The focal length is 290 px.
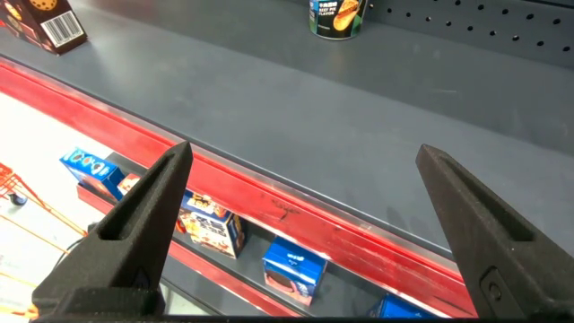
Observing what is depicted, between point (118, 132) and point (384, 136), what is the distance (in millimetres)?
278

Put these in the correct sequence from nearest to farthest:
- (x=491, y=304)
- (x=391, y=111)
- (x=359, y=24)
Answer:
(x=491, y=304) → (x=391, y=111) → (x=359, y=24)

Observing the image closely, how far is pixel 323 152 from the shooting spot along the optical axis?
28.3 centimetres

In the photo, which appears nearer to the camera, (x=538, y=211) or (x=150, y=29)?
(x=538, y=211)

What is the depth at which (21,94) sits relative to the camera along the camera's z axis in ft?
1.14

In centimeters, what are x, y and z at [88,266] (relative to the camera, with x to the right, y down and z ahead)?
(-4.5, 2.4, 6.7)

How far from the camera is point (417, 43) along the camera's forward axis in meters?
0.40

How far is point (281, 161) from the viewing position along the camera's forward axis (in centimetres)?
27.4

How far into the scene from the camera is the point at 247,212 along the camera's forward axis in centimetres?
28.9

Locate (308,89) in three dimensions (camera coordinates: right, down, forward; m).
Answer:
(0.027, -0.085, 0.335)

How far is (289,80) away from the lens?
344 millimetres

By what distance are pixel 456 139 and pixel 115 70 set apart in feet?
1.30

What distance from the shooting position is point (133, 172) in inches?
27.21

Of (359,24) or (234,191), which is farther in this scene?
(359,24)

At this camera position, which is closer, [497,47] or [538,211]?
[538,211]

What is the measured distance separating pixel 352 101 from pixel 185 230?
44.0 centimetres

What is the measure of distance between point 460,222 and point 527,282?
0.03m

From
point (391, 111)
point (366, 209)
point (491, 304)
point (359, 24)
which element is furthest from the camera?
point (359, 24)

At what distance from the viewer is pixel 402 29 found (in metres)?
0.41

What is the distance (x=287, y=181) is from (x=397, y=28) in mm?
304

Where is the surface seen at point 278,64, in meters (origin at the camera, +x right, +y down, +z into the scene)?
(-0.008, -0.123, 0.363)

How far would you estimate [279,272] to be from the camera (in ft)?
1.65

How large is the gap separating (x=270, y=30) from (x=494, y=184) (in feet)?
1.08
